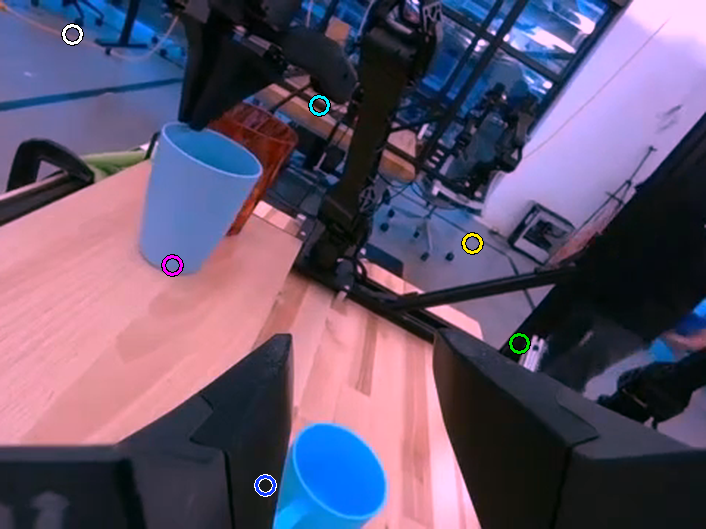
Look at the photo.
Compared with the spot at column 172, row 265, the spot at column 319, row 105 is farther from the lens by 1.8 meters.
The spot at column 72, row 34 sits 4.3 meters from the camera.
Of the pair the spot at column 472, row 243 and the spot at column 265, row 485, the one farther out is the spot at column 472, row 243.
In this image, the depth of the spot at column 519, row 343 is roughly 0.9 meters.
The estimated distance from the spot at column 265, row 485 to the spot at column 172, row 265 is 0.3 meters.
